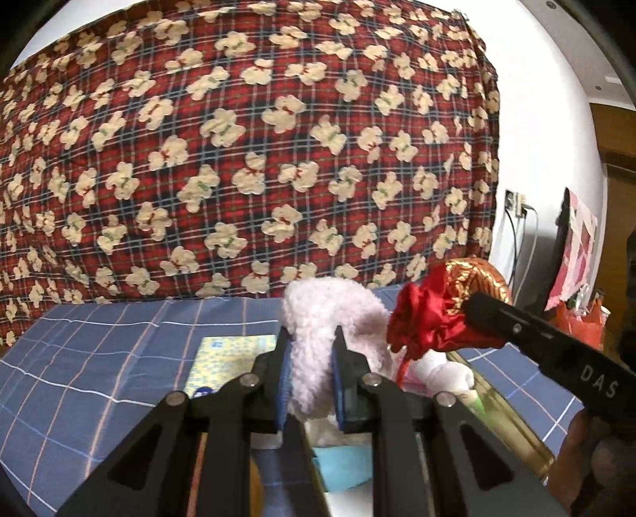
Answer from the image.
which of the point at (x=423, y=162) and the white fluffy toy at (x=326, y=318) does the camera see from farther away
the point at (x=423, y=162)

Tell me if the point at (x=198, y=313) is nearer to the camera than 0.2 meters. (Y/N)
N

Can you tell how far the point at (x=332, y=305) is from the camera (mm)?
116 millimeters

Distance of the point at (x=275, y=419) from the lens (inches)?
2.6 inches

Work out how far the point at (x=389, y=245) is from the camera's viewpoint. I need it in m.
0.536 meters

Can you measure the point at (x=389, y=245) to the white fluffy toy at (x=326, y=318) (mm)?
466 millimeters

